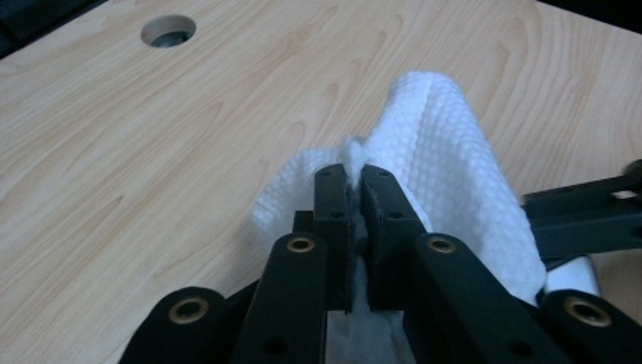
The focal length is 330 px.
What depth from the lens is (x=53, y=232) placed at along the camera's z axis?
0.652ft

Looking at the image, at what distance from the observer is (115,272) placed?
187 millimetres

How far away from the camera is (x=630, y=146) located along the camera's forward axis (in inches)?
9.49

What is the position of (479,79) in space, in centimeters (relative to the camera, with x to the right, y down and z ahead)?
(13.3, -8.6, 27.4)

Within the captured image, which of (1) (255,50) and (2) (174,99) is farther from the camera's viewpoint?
(1) (255,50)

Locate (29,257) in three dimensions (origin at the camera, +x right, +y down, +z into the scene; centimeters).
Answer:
(-17.1, 4.4, 19.1)

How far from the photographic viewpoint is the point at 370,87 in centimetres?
26.7

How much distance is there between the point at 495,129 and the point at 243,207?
0.19 metres

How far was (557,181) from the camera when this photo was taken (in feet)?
0.73

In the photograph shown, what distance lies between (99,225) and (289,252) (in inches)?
7.40

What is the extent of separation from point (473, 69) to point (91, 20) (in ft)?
1.16

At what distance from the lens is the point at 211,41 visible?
0.964 feet

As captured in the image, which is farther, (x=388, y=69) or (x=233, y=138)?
(x=388, y=69)

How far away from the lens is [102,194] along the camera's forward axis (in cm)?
21.3

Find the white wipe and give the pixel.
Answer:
(445, 152)

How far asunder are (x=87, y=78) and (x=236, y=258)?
0.684 ft

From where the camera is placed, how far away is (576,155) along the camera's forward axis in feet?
0.77

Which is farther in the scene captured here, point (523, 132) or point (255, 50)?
point (255, 50)
